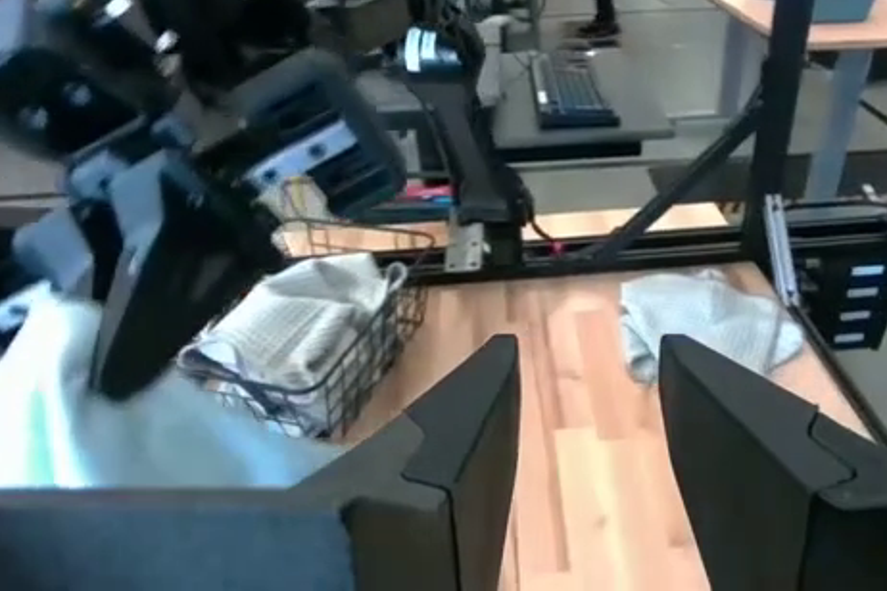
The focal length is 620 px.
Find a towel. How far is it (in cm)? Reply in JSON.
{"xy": [672, 304], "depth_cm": 74.1}
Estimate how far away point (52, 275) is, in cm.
21.1
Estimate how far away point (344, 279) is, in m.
0.719
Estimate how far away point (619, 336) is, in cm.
76.9
